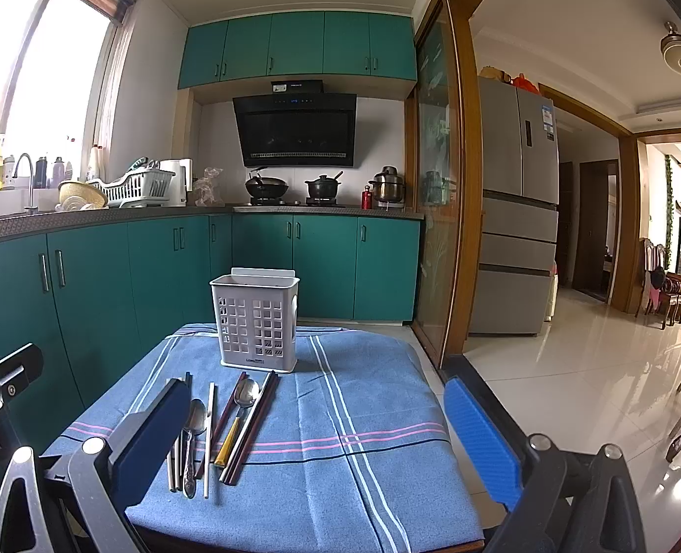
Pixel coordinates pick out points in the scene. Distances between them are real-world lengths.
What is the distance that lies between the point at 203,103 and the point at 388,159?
1.707 meters

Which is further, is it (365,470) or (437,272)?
(437,272)

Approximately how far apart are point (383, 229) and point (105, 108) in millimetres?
1963

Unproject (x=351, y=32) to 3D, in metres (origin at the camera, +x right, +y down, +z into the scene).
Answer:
(0.120, -1.855, 1.762)

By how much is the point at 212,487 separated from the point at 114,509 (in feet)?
0.949

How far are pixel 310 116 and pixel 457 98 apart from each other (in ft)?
3.807

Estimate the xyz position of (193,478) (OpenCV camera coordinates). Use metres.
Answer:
(-0.160, 0.224, 0.254)

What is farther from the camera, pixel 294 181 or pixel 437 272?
pixel 294 181

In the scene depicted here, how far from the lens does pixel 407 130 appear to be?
2.323 metres

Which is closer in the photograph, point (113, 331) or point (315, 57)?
point (113, 331)

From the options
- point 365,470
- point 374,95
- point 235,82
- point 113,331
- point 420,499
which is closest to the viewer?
point 420,499

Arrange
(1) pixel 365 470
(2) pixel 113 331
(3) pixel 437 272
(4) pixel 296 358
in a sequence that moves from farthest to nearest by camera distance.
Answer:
(3) pixel 437 272, (2) pixel 113 331, (4) pixel 296 358, (1) pixel 365 470

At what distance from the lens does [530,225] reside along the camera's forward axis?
1.832 metres

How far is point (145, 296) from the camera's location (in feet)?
3.288

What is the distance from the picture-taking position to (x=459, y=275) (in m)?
1.478

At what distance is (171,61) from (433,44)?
6.213 ft

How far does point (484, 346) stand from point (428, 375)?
0.638 m

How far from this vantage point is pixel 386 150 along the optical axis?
2419 millimetres

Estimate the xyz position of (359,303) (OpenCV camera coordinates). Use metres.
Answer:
(0.130, 0.187, 2.121)

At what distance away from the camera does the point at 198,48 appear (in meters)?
1.735

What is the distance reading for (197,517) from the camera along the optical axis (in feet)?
0.655

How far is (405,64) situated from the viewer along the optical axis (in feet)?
6.010

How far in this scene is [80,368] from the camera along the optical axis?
619mm
